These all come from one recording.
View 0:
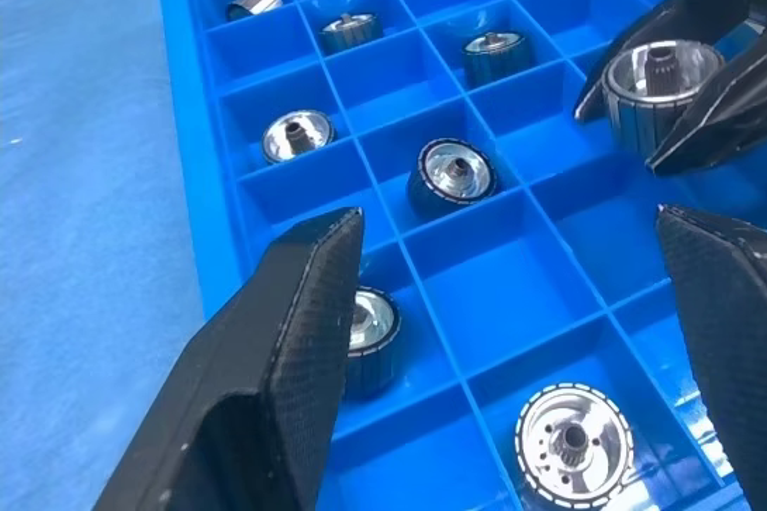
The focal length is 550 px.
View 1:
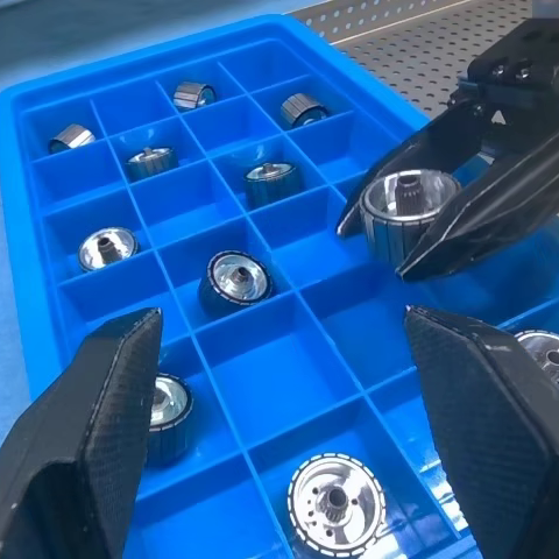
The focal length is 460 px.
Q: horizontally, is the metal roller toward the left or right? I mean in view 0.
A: right
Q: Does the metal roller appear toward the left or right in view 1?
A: right
